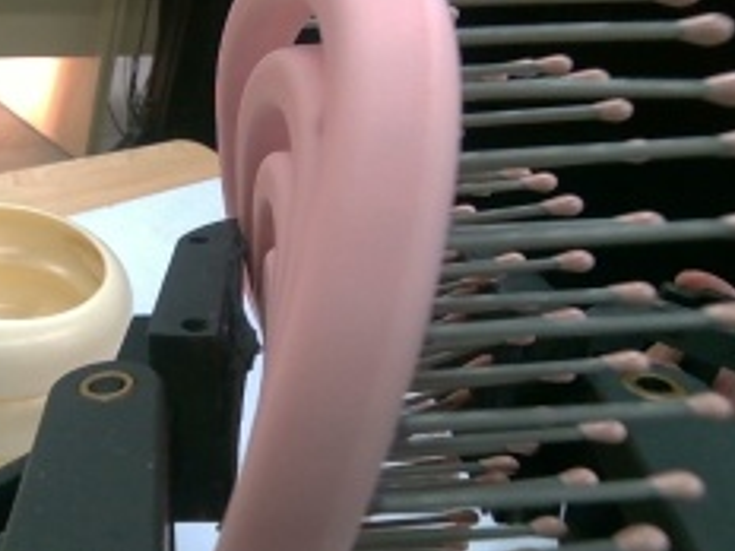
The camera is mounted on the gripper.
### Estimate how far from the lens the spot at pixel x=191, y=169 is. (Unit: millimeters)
It's 619 millimeters away.

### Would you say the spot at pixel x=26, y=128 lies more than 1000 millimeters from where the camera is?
yep

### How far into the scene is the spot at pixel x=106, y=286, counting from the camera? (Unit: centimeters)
About 26.1 centimeters from the camera.

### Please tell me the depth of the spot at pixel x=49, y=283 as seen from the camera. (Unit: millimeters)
Roughly 292 millimeters.

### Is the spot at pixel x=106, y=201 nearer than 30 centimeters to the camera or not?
nope

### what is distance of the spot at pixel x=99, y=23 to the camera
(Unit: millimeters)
Looks like 1716 millimeters.

